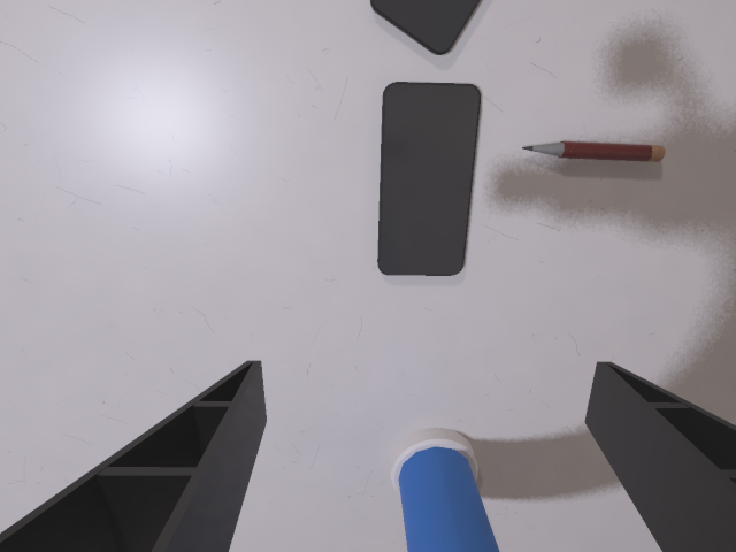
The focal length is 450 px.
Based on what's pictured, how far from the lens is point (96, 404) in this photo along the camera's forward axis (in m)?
0.436

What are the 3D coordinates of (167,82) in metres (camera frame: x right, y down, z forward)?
(-0.150, -0.145, 0.339)

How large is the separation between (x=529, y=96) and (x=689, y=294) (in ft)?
0.805

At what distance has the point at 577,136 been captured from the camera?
367mm

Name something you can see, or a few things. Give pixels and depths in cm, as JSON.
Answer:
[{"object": "phone", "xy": [426, 176], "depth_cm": 36.4}, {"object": "marker", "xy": [602, 151], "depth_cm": 35.9}]

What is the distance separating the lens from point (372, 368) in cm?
43.6

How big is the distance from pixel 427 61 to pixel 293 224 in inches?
6.49

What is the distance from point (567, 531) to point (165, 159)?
0.580 meters

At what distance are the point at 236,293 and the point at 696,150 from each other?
1.337ft

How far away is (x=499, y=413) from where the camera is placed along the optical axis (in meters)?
0.462

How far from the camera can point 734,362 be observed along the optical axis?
45.3cm

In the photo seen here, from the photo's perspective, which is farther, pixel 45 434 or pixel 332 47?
pixel 45 434

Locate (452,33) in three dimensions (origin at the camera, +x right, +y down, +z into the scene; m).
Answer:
(0.061, -0.175, 0.328)

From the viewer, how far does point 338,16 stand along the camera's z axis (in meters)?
0.328

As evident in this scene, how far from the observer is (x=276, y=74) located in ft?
1.115

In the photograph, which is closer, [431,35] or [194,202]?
[431,35]

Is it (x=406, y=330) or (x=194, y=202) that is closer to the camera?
(x=194, y=202)

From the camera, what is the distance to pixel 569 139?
0.367 metres
